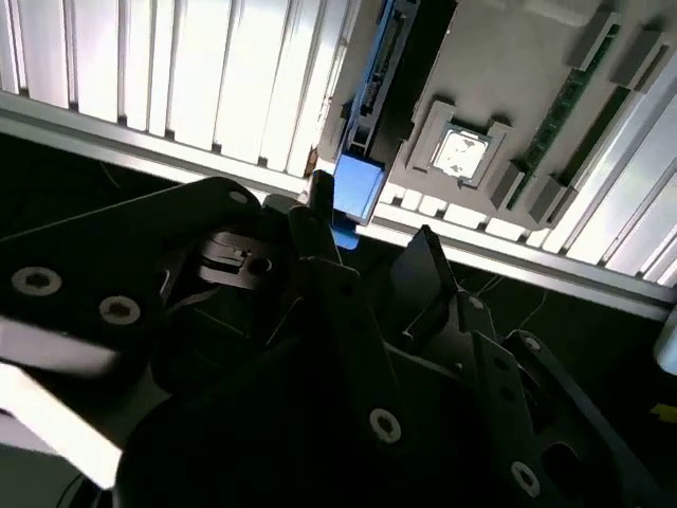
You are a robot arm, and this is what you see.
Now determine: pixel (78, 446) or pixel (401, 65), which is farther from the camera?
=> pixel (401, 65)
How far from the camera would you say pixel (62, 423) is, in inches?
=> 2.5
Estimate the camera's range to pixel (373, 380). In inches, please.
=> 2.8
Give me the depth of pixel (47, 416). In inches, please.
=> 2.5
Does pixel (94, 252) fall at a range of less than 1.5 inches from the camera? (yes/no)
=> no
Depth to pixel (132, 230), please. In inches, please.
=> 3.2
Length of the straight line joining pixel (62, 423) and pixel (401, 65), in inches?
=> 6.2
